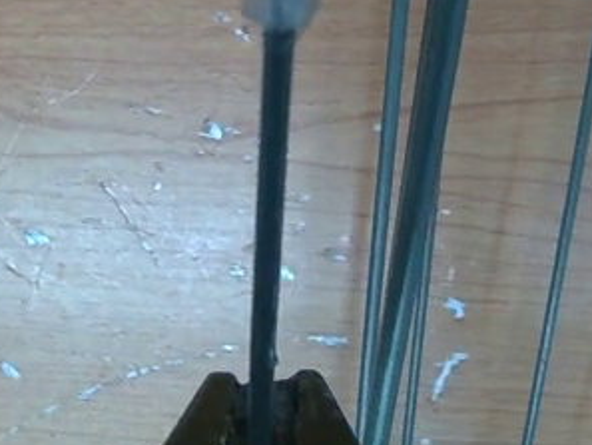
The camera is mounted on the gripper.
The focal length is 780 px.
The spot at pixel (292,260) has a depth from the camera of 20 centimetres.
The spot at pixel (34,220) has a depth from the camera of 20 centimetres.
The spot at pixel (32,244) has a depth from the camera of 20 centimetres.
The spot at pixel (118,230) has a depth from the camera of 20 centimetres.
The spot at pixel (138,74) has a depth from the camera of 18 centimetres.
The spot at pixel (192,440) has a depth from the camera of 7 centimetres.
